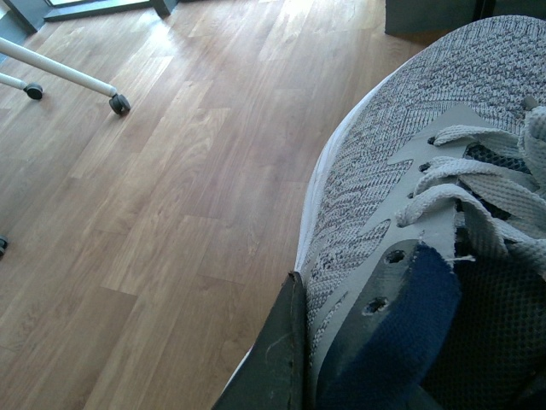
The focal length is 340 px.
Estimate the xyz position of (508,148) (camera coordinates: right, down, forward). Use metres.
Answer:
(0.064, -0.017, 0.092)

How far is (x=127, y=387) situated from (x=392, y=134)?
0.657 m

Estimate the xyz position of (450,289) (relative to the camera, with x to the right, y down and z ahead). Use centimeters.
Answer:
(3.3, 1.5, 6.4)

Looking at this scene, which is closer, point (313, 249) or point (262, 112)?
point (313, 249)

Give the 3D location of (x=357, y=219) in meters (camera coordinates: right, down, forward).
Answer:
(0.024, 0.002, 0.096)

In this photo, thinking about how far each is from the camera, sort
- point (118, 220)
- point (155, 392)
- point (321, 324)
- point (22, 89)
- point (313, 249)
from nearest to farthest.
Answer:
point (321, 324)
point (313, 249)
point (155, 392)
point (118, 220)
point (22, 89)

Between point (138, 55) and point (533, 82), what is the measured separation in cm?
140.2

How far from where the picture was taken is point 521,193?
82 mm

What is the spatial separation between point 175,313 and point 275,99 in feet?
1.888

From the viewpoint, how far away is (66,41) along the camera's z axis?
1528 millimetres

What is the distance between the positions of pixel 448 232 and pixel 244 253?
1.981ft

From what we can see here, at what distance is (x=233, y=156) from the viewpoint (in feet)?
2.697

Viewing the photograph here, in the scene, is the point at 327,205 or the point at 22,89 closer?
the point at 327,205

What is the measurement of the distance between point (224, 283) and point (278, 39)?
77.6cm

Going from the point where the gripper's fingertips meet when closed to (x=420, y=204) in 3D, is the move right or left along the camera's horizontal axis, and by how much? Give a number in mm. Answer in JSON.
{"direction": "right", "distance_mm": 26}

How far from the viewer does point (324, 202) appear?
0.118m

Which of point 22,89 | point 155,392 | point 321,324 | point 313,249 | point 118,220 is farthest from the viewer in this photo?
point 22,89

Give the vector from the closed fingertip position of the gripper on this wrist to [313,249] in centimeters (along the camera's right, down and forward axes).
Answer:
(0.3, -0.9, 0.2)

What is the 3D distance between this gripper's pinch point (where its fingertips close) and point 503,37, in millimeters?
120

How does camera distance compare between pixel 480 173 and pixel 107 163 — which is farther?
pixel 107 163

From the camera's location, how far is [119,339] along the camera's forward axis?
651 millimetres

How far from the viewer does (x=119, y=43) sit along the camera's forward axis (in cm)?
136.5

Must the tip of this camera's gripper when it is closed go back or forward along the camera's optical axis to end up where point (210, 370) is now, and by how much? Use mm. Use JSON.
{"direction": "forward", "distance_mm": 465}

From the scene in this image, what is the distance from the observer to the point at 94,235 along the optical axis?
32.47 inches

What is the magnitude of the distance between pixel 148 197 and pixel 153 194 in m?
0.013

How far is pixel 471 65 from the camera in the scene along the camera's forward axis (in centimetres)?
12.5

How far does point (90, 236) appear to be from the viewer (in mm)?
826
